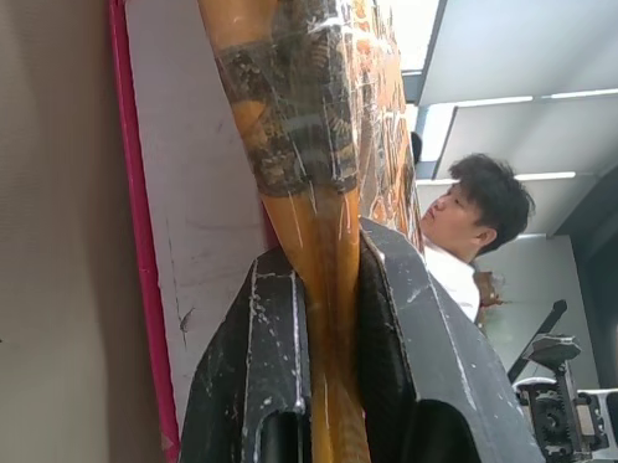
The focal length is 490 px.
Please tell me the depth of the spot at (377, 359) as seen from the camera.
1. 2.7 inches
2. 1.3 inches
1
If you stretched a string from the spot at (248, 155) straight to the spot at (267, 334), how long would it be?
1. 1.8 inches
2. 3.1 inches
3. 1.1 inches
3
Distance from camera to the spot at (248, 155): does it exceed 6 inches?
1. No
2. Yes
1
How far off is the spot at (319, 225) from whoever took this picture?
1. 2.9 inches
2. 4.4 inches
1
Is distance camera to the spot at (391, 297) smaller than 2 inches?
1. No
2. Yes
1
